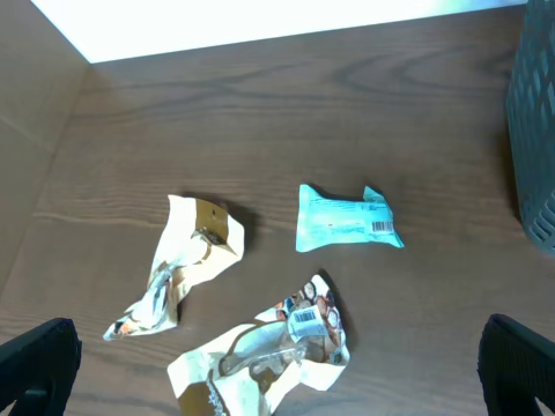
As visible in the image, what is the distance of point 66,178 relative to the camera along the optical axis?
65.4cm

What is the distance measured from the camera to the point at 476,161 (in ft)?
1.546

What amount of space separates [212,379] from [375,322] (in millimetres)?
199

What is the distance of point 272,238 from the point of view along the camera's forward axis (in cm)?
50.2

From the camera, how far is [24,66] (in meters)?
0.624

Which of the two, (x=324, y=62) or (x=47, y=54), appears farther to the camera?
(x=47, y=54)

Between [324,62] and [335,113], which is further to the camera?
[324,62]

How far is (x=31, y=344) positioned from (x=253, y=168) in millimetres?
488

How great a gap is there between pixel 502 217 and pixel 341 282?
195 mm

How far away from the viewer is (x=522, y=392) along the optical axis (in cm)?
8.2

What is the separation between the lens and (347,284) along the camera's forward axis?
454 millimetres

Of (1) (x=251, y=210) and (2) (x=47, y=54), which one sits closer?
(1) (x=251, y=210)

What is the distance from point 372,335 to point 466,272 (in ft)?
0.411

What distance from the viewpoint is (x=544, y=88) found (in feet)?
1.035

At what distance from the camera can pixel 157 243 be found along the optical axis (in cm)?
54.8

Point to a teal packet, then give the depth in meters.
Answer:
(347,220), 0.442 meters

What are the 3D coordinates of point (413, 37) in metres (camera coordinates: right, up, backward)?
(0.201, 0.254, -0.568)

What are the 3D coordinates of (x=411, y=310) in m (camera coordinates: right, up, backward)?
(0.148, -0.114, -0.425)

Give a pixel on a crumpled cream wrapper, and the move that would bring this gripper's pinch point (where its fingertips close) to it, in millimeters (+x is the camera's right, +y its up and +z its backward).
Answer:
[186, 265], offset (-110, -39, -378)

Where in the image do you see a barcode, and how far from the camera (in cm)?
[308,317], 44.1 cm
